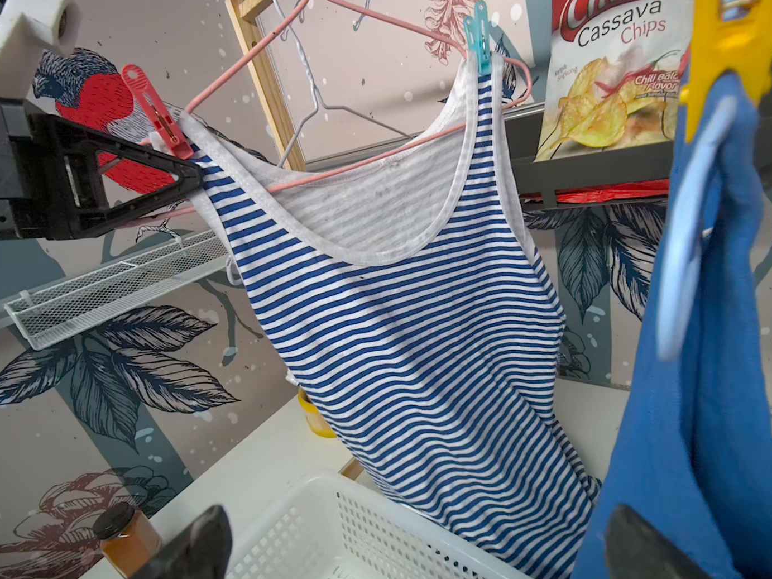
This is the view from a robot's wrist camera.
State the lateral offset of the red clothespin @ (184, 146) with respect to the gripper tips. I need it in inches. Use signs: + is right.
-6.7
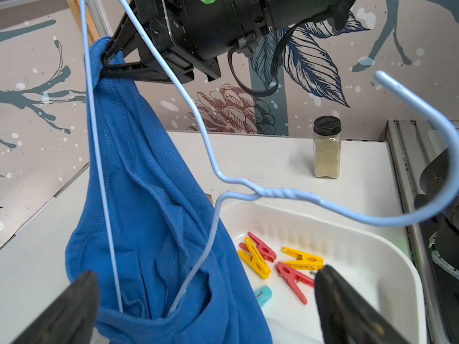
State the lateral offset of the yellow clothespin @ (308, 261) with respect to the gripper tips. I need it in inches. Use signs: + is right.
5.7
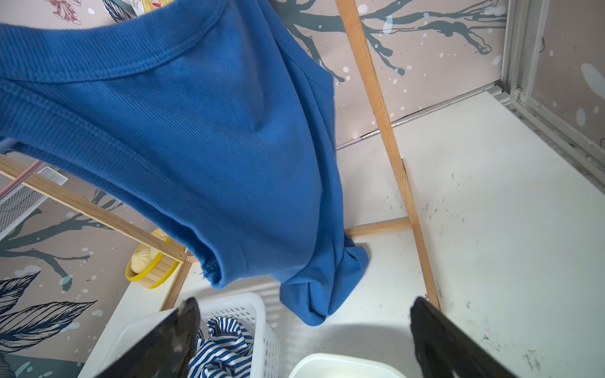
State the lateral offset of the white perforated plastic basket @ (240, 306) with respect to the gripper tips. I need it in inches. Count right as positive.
-3.8
